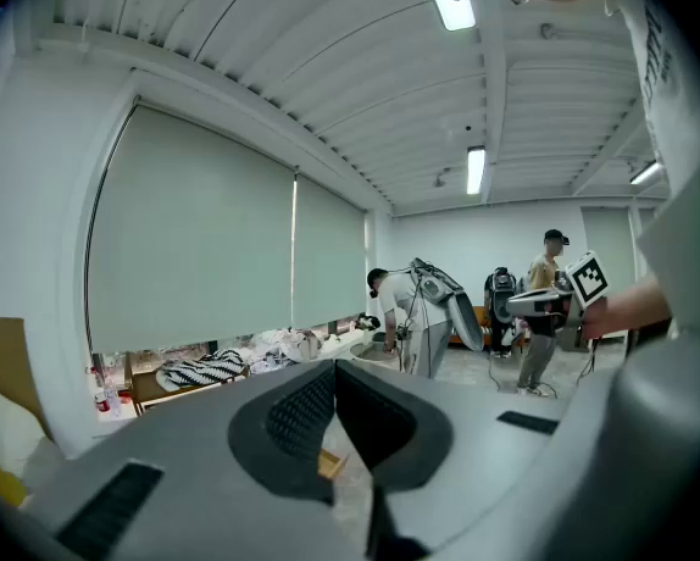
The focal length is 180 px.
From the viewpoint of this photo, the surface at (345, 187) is 249.5 cm away.
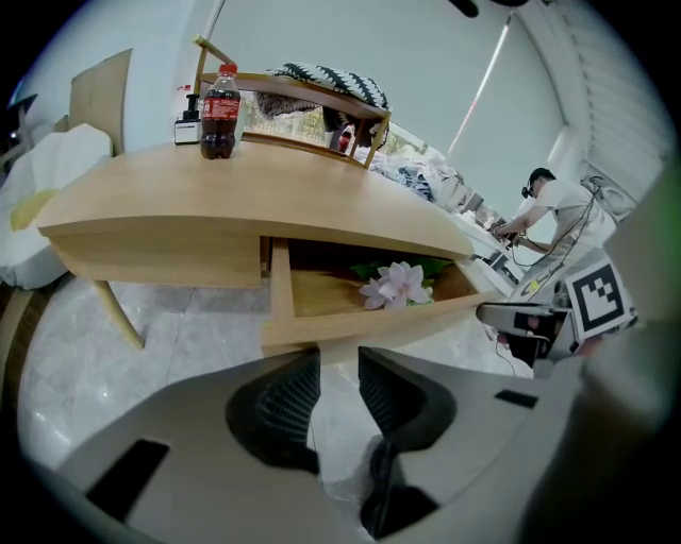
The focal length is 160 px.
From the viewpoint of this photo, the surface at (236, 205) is 12.3 cm away.
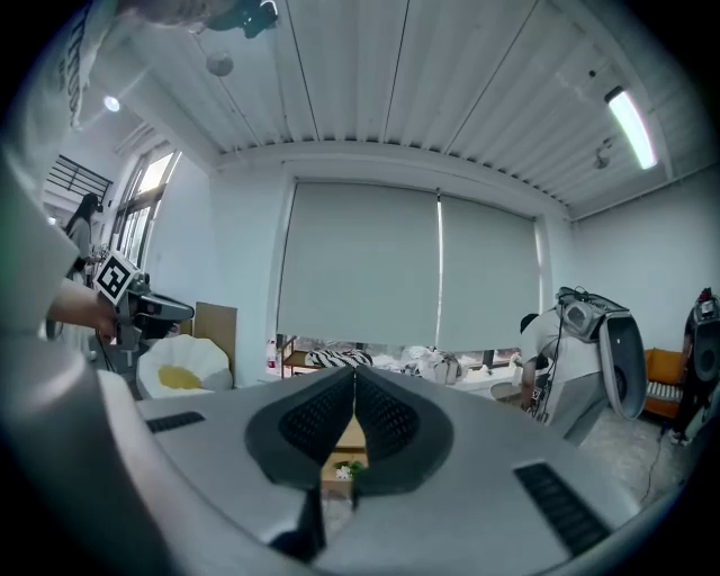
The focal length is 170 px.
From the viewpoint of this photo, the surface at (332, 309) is 171.5 cm away.
